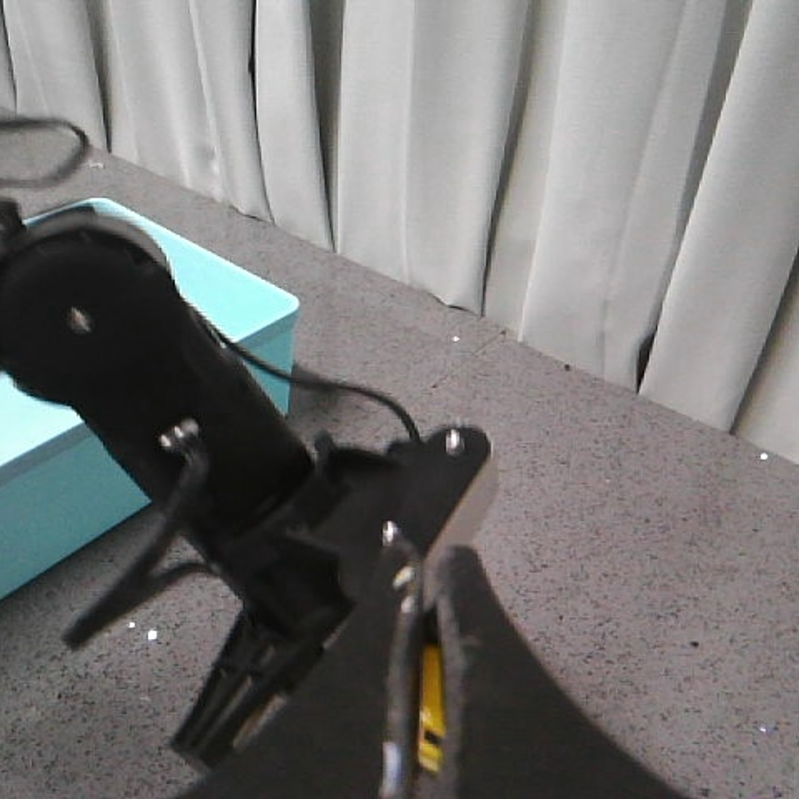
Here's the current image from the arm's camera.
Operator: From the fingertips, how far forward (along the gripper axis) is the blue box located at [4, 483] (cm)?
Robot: Still 28.9 cm.
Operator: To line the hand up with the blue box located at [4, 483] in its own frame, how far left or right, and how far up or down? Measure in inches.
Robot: The gripper should go 8.6 in left and 5.1 in down.
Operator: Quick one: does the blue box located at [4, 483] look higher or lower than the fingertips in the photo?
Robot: In the photo, the blue box located at [4, 483] appears higher than the fingertips.
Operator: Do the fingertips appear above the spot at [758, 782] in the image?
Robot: Yes.
